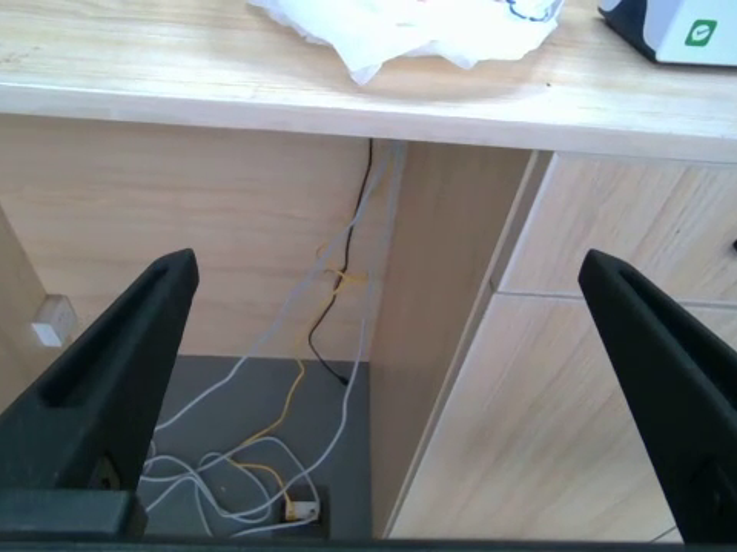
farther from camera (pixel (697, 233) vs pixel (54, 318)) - Pixel (54, 318).
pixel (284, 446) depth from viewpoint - 108.6 cm.
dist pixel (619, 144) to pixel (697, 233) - 12.3 cm.
